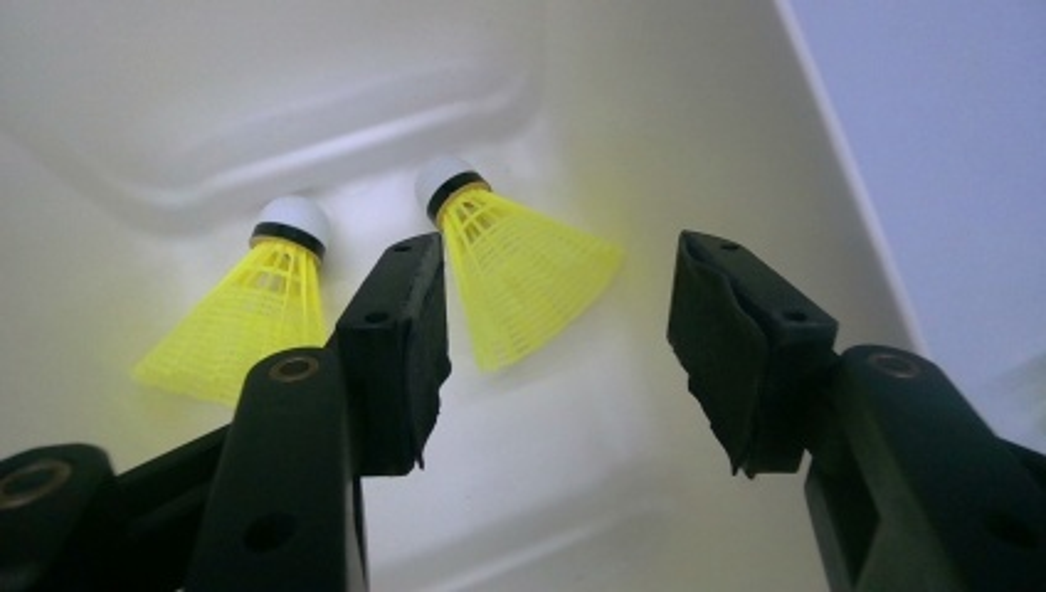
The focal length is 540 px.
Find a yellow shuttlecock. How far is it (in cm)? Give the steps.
Pixel: (255, 316)
Edge pixels: (196, 395), (330, 230)
Size in pixels = sqrt((330 - 196)**2 + (395 - 230)**2) = 213 px
Physical size ~ 7.2 cm
Depth = focal length * physical size / size in pixels = 540 * 7.2 / 213 = 18.3 cm
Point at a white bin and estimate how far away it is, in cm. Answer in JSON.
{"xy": [625, 109], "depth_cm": 24.3}
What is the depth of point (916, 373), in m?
0.072
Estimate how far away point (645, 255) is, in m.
0.236
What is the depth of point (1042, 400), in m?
0.246
